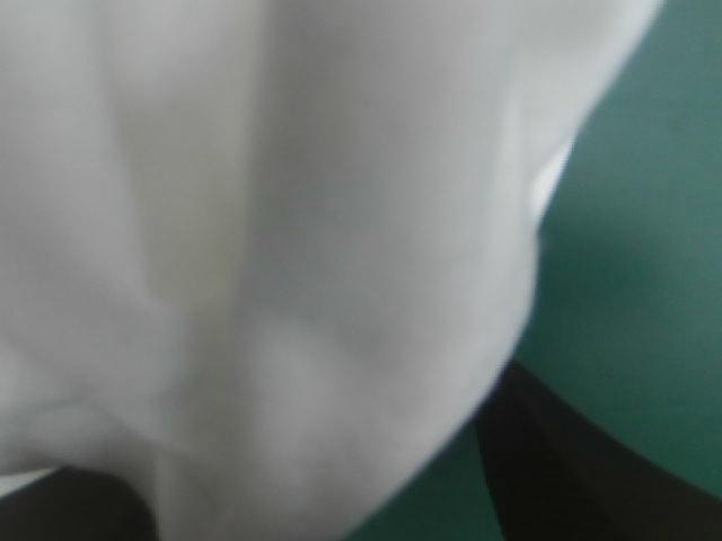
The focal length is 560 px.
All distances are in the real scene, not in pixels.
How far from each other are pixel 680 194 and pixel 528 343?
0.041 m

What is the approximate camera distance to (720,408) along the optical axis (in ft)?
0.385

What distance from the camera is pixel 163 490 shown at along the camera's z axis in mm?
73

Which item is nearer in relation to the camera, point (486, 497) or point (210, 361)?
point (210, 361)

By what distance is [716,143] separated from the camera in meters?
0.101

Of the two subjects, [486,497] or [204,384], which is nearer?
[204,384]

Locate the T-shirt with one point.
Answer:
(283,249)

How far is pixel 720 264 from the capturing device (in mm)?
108

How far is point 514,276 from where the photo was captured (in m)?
0.111

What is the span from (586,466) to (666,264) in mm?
50

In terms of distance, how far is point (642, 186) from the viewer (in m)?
0.105

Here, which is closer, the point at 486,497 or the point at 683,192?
the point at 683,192

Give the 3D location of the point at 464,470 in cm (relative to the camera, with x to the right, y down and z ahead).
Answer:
(2.5, 5.3, 13.2)

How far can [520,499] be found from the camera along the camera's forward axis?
0.097 meters

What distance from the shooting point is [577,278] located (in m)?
0.112

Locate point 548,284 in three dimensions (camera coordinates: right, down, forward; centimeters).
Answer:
(3.8, 0.8, 11.3)

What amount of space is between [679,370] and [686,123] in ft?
0.165

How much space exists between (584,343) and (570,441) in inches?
1.41
